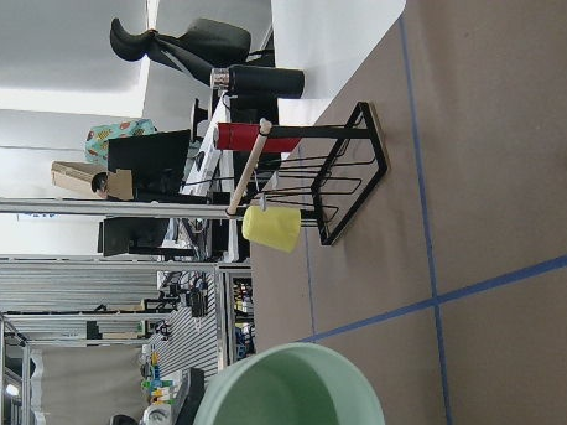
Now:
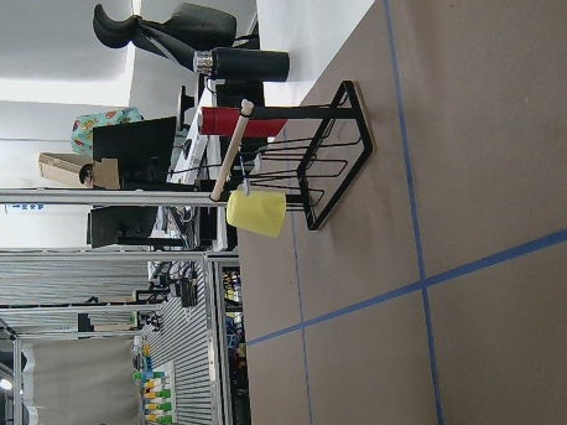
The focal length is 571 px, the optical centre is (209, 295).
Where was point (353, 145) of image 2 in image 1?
[367, 164]
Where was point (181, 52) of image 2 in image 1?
[196, 67]
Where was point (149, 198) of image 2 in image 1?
[164, 210]
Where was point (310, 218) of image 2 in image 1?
[323, 234]
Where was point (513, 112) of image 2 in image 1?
[524, 138]
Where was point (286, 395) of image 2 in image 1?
hidden
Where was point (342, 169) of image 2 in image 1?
[356, 187]
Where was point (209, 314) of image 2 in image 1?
[219, 324]
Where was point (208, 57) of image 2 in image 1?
[225, 74]
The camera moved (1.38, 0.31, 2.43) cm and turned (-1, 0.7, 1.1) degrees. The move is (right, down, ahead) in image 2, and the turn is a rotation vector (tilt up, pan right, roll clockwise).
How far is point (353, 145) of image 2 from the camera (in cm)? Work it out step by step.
Match in image 1: (367, 164)
Lens distortion: small
Corrected for the turn = (367, 164) rotated by (1, -0.7, -1.1) degrees = (358, 151)
Disparity in y = 151 - 145 = 6 px, too small to triangulate
Depth by eye ≈ 84.2 cm
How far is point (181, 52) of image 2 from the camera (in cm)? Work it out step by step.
Match in image 1: (196, 67)
Lens distortion: small
Corrected for the turn = (196, 67) rotated by (1, -0.7, -1.1) degrees = (184, 56)
Disparity in y = 56 - 52 = 4 px, too small to triangulate
Depth by eye ≈ 278.9 cm
